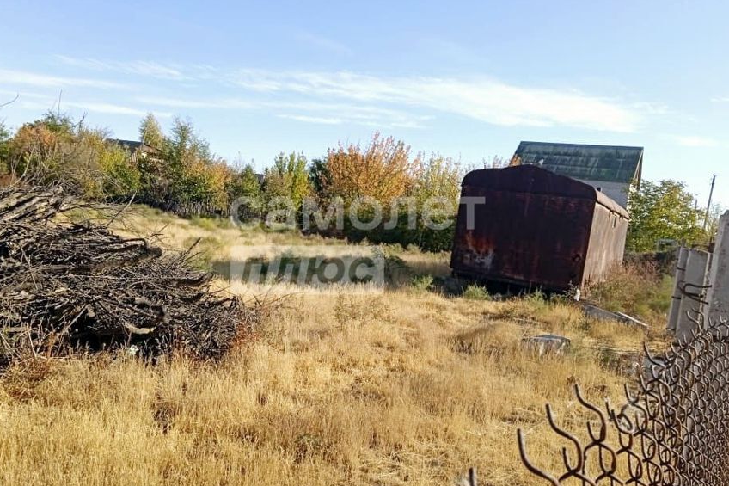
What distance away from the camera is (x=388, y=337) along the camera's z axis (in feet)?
22.7

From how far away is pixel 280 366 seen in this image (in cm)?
518

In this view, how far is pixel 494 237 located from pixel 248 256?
7.72 meters

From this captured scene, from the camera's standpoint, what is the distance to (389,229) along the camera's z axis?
21939 mm

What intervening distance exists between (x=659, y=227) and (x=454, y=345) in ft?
70.2

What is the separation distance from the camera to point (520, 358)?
6.18 meters

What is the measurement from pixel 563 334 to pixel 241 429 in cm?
620

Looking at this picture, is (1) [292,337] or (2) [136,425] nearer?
(2) [136,425]

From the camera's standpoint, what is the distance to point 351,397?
4621 mm

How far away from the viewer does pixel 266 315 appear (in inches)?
272

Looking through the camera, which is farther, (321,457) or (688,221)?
(688,221)

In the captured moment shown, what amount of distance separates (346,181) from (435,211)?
7.40 m

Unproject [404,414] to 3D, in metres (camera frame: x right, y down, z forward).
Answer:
(0.35, 1.51, 4.19)

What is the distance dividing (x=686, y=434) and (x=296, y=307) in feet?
22.7

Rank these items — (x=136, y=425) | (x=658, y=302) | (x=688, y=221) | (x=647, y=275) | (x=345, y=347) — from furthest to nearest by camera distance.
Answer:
(x=688, y=221), (x=647, y=275), (x=658, y=302), (x=345, y=347), (x=136, y=425)

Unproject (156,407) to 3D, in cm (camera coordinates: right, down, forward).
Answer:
(-179, 141, 402)

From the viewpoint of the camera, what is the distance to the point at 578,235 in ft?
38.1

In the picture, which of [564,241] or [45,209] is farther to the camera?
[564,241]

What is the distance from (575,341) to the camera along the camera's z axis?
7.31m

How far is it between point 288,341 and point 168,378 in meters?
1.95

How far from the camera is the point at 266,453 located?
3.33 meters

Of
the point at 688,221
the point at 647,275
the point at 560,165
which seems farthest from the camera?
the point at 560,165

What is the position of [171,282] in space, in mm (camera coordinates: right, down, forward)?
(-2296, 470, 5573)
